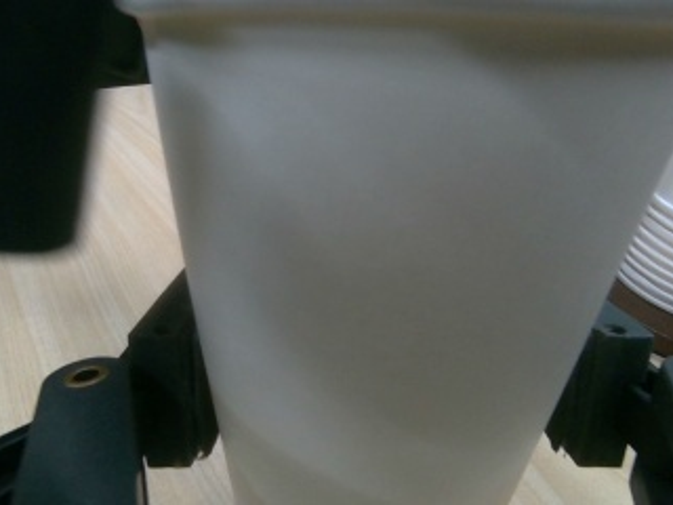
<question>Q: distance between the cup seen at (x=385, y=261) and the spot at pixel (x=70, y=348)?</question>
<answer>Somewhere around 18.4 cm.</answer>
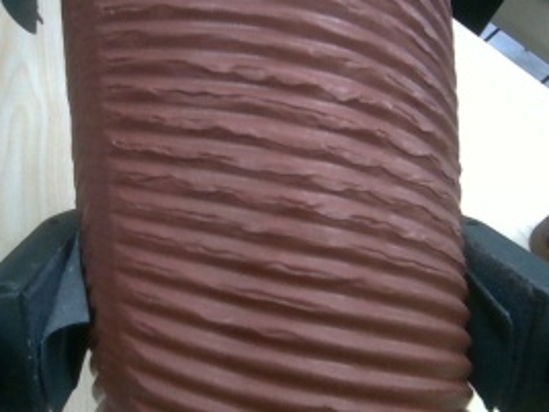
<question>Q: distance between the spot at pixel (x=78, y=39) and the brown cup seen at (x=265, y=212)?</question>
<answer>Somewhere around 4.0 cm.</answer>
